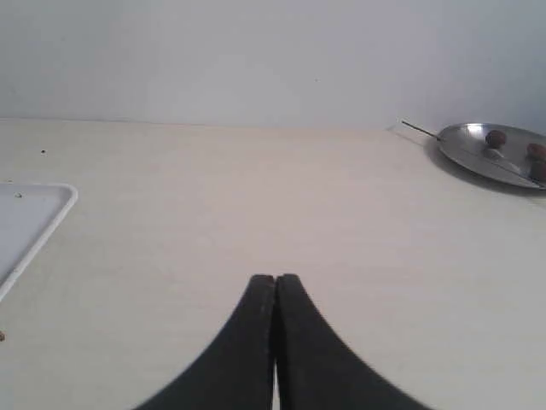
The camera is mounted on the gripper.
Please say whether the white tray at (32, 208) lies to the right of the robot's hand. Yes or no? no
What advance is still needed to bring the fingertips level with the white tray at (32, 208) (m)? 0.315 m
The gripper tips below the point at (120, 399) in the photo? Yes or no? no
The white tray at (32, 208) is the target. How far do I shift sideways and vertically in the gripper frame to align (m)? left 0.251 m, down 0.104 m
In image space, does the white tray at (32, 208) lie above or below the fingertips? above
